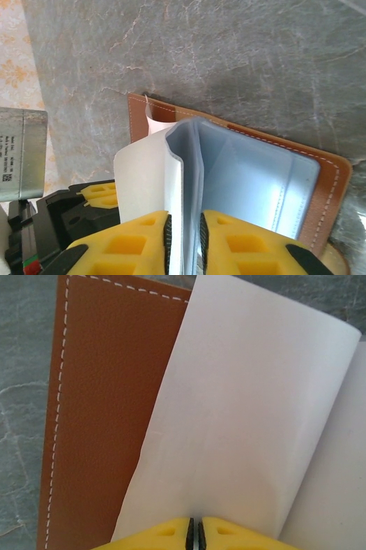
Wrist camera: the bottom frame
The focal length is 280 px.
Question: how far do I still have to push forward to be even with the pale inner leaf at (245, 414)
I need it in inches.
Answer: 0.3 in.

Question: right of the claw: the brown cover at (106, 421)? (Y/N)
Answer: N.

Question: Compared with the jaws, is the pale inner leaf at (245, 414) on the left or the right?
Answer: Right.

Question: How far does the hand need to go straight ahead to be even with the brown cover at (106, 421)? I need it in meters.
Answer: 0.007 m.

